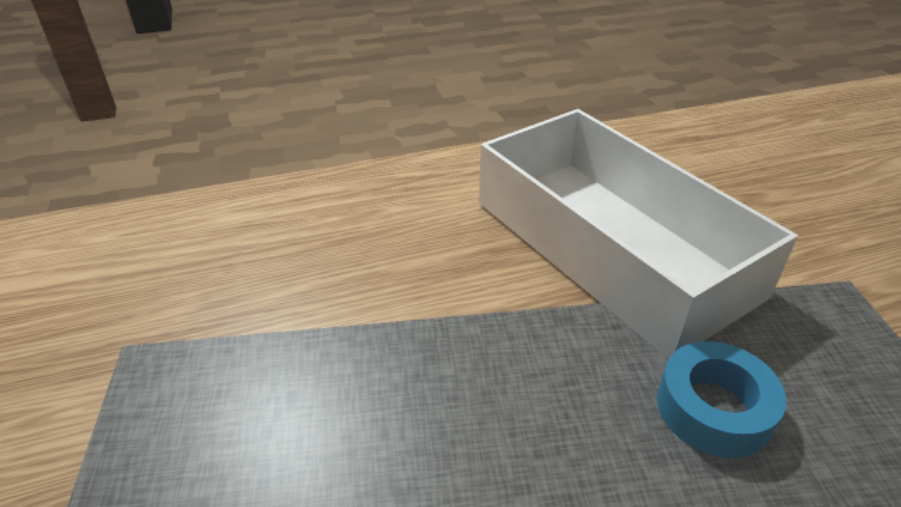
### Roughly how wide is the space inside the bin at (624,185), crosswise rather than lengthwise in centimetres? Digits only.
7.9

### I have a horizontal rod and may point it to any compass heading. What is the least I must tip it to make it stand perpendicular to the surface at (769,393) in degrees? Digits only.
90

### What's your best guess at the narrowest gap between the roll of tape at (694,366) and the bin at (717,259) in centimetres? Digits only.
0.6

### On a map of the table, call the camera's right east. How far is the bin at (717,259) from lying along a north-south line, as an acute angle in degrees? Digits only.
34

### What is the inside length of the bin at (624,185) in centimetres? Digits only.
16.8

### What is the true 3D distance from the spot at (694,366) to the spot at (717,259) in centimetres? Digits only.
10.6

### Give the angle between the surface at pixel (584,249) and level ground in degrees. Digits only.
90

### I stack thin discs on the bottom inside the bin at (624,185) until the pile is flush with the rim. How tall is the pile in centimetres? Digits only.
4.4

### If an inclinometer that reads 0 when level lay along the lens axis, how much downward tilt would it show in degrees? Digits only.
40

